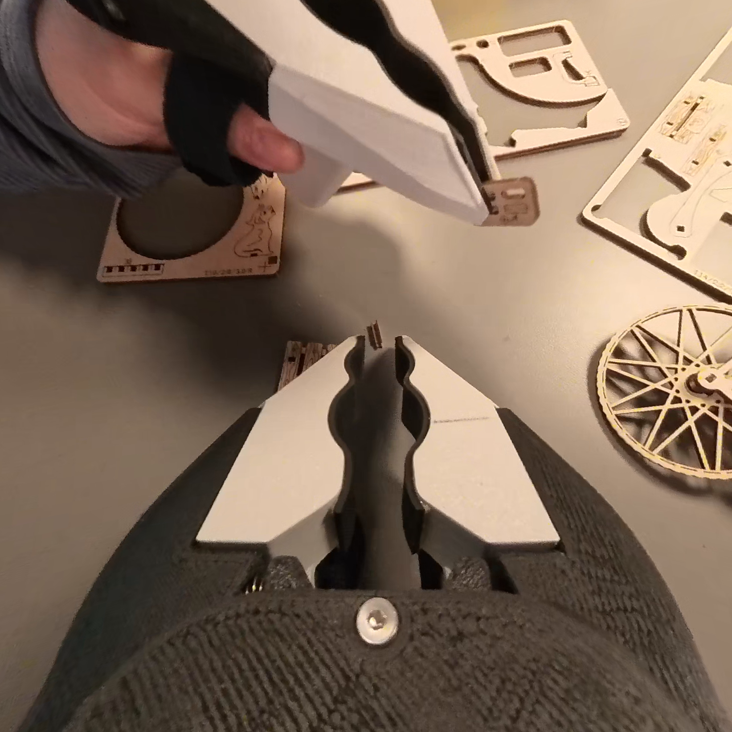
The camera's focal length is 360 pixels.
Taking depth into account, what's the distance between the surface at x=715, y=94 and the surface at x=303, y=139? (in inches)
9.1 inches

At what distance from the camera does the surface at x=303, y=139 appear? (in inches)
Around 3.8 inches.

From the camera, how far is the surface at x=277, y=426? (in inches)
Maybe 3.6 inches.

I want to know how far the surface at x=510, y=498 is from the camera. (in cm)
The camera is 7.0 centimeters from the surface at x=510, y=498.

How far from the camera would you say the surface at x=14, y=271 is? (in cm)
Depth: 19.2 centimeters.

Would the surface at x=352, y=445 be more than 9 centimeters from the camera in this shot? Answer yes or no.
Yes.

